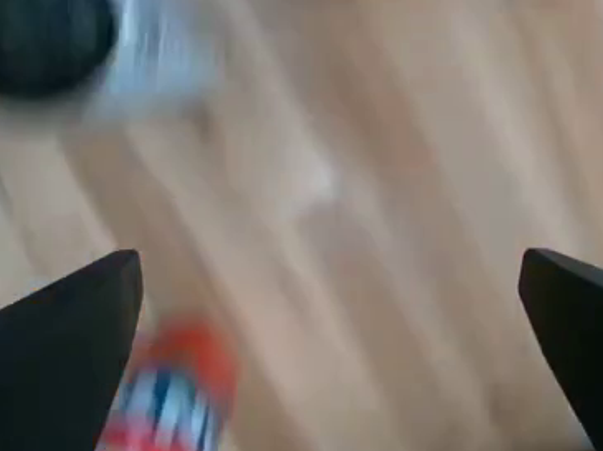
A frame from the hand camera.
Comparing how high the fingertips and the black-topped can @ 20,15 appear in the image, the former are lower.
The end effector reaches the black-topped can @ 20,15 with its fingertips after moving 8.1 centimetres left, 4.7 centimetres up and 5.0 centimetres forward.
